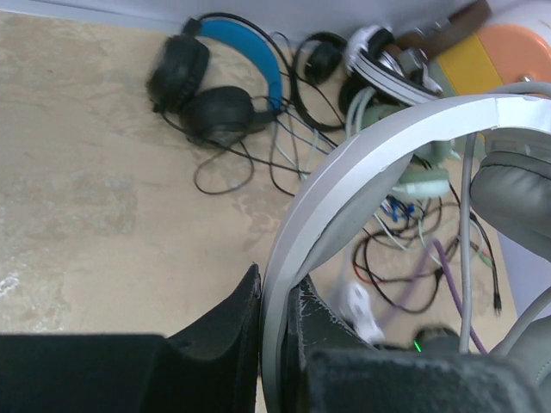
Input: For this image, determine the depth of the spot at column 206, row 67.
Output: About 0.485 m.
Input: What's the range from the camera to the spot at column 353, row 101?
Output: I'd say 0.585 m.
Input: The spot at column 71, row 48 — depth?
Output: Somewhere near 0.504 m.
